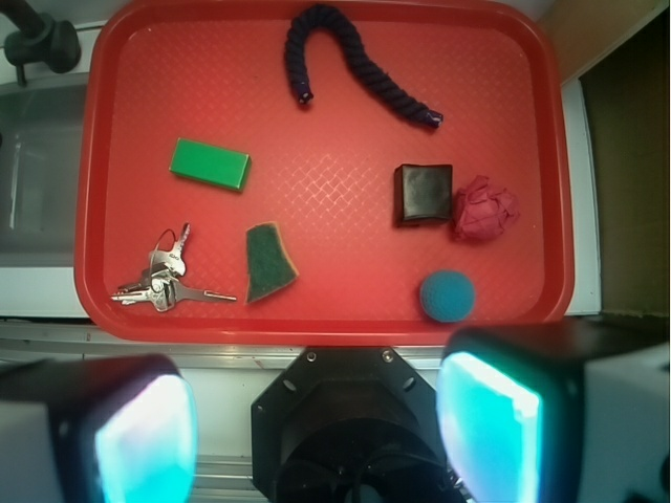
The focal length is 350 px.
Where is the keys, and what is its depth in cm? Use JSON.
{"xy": [164, 280], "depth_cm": 29.0}
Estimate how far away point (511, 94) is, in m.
0.31
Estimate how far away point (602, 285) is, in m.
0.31
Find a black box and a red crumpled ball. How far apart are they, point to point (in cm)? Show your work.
Black box: at (423, 194), depth ~ 28.8 cm
Red crumpled ball: at (482, 208), depth ~ 28.0 cm
Difference in the image plane ~ 4.9 cm
Depth difference = 28.8 - 28.0 = 0.8 cm
Total distance = sqrt(difference in the image plane**2 + depth difference**2) = sqrt(4.9**2 + 0.8**2) = 5.0 cm
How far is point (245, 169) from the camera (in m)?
0.30
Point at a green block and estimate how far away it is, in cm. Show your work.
Position in the image: (212, 166)
Opposite edges: (173, 155), (246, 173)
Apparent size = sqrt((246 - 173)**2 + (173 - 155)**2) = 75 px
True size ~ 6.8 cm
Distance from the camera = focal length * true size / apparent size = 350 * 6.8 / 75 = 31.7 cm
